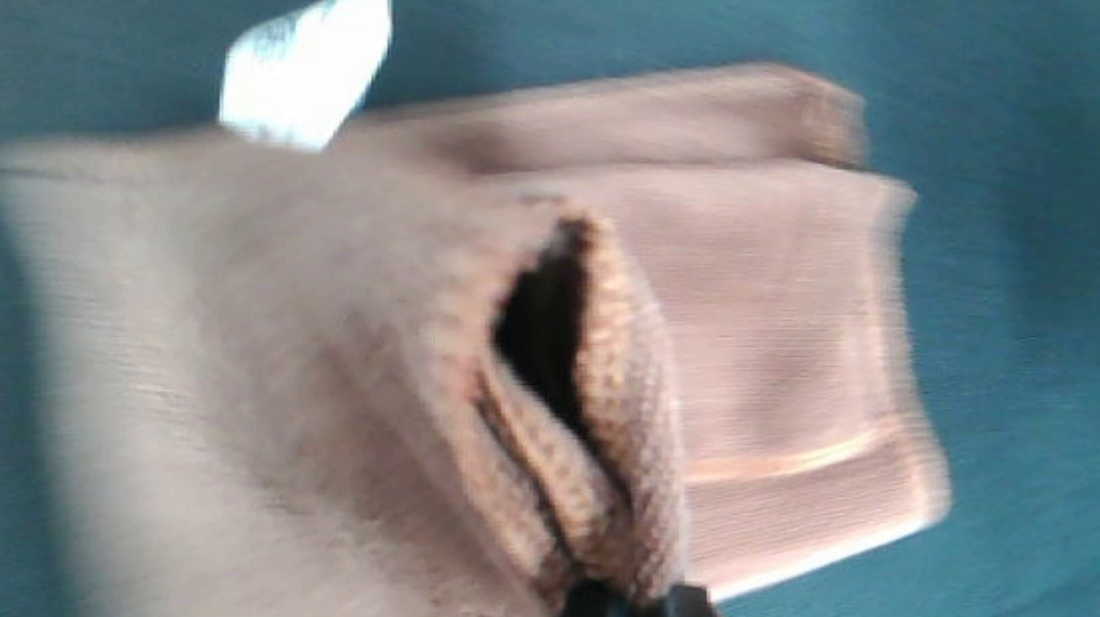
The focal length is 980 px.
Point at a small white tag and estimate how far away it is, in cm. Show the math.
Location: (304, 54)
Edge pixels: (219, 115), (387, 47)
Size in the image = √((387 − 219)² + (115 − 47)²) = 181 px
Physical size ≈ 3.9 cm
Distance = focal length × physical size ÷ size in the image = 980 × 3.9 ÷ 181 = 21.1 cm
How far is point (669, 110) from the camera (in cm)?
24.6
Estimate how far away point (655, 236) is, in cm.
24.0
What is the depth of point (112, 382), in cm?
19.7
